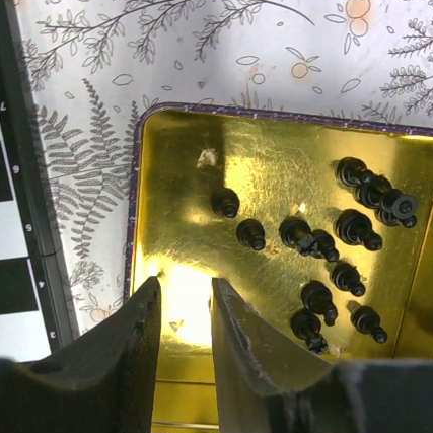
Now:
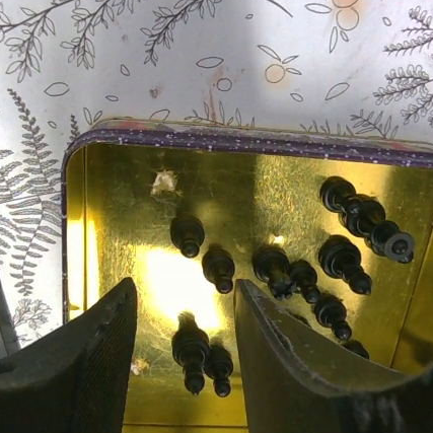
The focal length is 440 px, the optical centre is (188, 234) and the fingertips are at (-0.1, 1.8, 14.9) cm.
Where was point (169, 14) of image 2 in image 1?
[216, 21]
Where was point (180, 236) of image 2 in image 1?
[220, 202]
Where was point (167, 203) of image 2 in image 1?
[209, 176]
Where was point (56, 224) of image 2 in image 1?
[113, 194]
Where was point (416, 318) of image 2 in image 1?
[420, 286]
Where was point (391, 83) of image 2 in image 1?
[395, 80]
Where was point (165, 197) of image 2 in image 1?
[208, 171]
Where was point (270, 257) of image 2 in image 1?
[294, 224]
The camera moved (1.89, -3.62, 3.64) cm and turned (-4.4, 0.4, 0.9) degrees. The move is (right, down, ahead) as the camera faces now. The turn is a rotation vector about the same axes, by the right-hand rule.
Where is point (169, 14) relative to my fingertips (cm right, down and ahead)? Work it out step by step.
Match in image 1: (216, 21)
Lens distortion: small
With the camera's turn undone = (216, 21) rotated by (4.4, -0.4, -0.9) degrees = (210, -23)
Parallax in x = 210 − 169 = 41 px
Pixels from centre = 210 − 188 = 22 px
Depth = (focal length × move right − pixels from centre × move ahead) / parallax = (440 × 1.89 − 22 × 3.64) / 41 = (831.6 − 80.08) / 41 = 751.52 / 41 = 18.3 cm
Right of the camera = (x − centre x) × depth / focal length = (169 − 188) × 18.3 / 440 = -0.8 cm
Down from the camera = (y − centre y) × depth / focal length = (14 − 234) × 18.3 / 440 = -9.2 cm
Offset = (right, down, depth) − fingertips = (-0.8, -9.2, 18.3) − (-0.1, 1.8, 14.9) = (-0.7, -11.0, 3.4) cm
Between the fingers? no
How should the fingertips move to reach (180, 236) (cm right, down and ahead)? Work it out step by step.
Match in image 1: (220, 202)
Lens distortion: small
With the camera's turn undone = (220, 202) rotated by (4.4, -0.4, -0.9) degrees = (216, 167)
Parallax in y = 167 − 236 = -69 px
Pixels from centre = 167 − 234 = -67 px
Depth = (focal length × move down − pixels from centre × move ahead) / parallax = (440 × (-3.62) − (-67) × 3.64) / (-69) = (-1592.8 − (-243.88)) / (-69) = -1348.92 / (-69) = 19.5 cm
Right of the camera = (x − centre x) × depth / focal length = (180 − 188) × 19.5 / 440 = -0.4 cm
Down from the camera = (y − centre y) × depth / focal length = (236 − 234) × 19.5 / 440 = 0.1 cm
Offset = (right, down, depth) − fingertips = (-0.4, 0.1, 19.5) − (-0.1, 1.8, 14.9) = (-0.3, -1.7, 4.6) cm
Between the fingers? no
